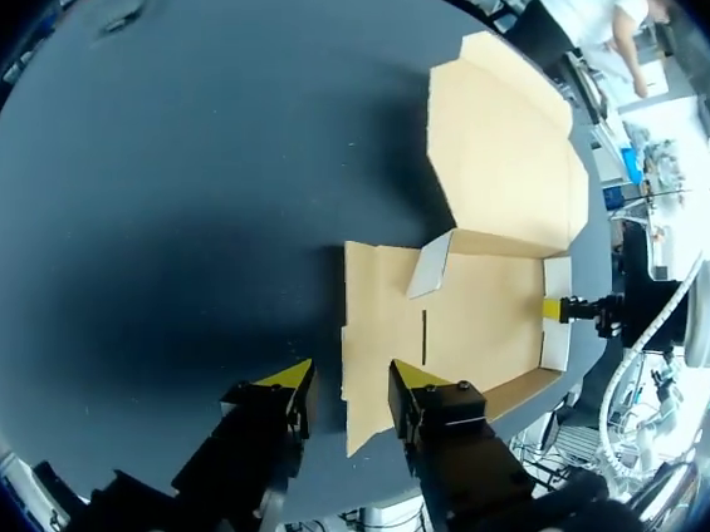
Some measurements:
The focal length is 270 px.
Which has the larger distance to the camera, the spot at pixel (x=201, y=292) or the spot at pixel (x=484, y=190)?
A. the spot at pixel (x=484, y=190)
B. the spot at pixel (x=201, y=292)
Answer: A
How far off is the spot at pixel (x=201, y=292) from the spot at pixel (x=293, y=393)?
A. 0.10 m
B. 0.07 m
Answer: A
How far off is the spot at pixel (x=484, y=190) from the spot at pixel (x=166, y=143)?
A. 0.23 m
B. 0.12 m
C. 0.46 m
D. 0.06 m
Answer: A
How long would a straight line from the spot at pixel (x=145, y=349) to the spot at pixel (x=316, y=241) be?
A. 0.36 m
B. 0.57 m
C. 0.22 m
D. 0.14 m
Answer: D
